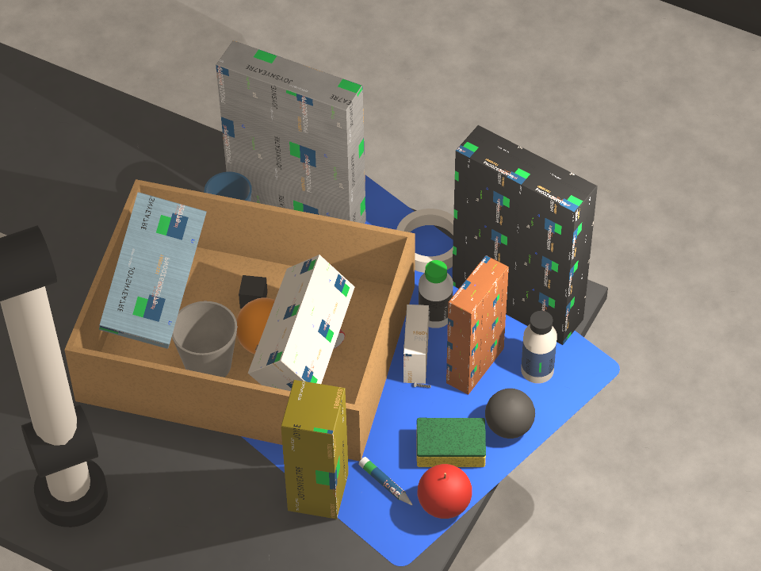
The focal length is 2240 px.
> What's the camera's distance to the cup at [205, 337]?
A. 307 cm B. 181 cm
A
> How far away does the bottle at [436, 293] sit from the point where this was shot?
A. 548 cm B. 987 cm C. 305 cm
C
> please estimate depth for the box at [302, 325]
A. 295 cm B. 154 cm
A
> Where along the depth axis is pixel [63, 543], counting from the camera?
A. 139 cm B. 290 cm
B
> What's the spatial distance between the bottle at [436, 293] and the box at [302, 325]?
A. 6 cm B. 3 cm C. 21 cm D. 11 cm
C
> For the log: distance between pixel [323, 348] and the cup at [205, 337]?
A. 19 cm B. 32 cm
A
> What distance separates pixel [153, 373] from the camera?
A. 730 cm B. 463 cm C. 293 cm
C
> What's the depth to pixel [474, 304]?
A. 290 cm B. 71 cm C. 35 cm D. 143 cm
A
